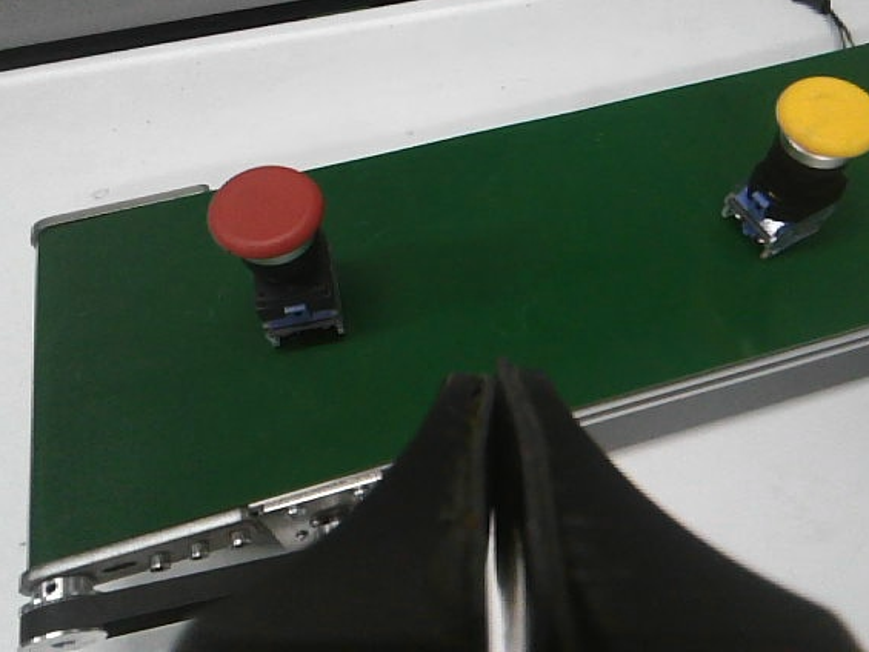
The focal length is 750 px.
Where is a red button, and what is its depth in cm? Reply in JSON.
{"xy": [268, 209], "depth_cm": 24.7}
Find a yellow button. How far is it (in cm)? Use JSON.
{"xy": [832, 120], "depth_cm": 27.5}
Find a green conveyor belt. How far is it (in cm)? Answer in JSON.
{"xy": [562, 245], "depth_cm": 33.4}
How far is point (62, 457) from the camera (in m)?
0.285
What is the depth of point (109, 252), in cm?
33.2
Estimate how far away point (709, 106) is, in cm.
37.5
